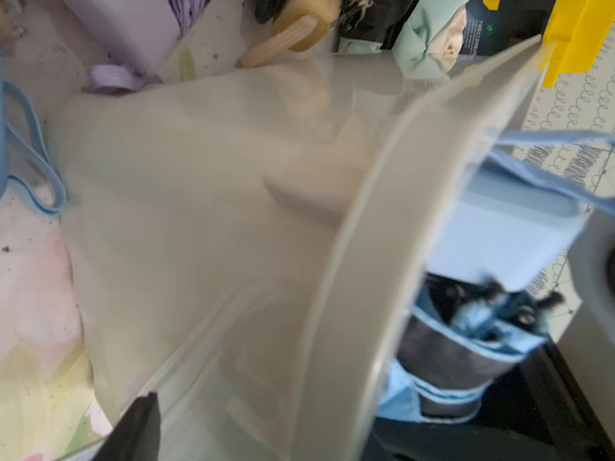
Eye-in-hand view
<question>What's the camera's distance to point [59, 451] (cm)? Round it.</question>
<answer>Estimated at 20 centimeters.</answer>
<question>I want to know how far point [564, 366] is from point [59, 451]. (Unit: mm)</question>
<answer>Best guess: 252 millimeters.</answer>
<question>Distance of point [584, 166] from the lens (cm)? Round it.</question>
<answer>Roughly 67 centimeters from the viewpoint.</answer>
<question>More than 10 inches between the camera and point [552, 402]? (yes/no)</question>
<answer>no</answer>
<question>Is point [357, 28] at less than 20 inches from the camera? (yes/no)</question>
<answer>yes</answer>
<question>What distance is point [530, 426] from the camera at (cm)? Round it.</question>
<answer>Somewhere near 15 centimeters.</answer>
